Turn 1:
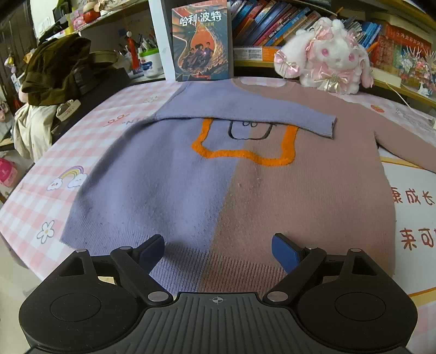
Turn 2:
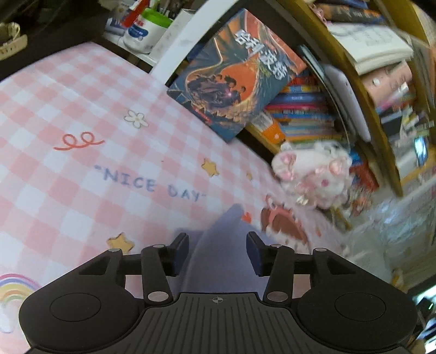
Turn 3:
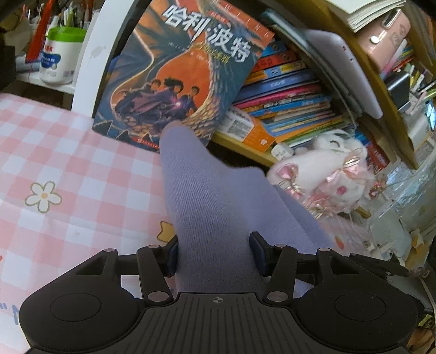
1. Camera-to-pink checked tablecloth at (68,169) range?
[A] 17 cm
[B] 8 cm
A
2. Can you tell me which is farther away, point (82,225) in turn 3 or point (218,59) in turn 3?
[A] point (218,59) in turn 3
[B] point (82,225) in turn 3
A
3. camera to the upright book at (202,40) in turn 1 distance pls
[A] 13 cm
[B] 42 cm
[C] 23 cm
B
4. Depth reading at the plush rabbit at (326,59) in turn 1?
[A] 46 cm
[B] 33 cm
B
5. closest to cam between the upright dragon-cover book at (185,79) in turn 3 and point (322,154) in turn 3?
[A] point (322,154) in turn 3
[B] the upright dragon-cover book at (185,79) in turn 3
B
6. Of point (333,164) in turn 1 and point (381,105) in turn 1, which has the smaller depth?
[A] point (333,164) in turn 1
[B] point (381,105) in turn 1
A
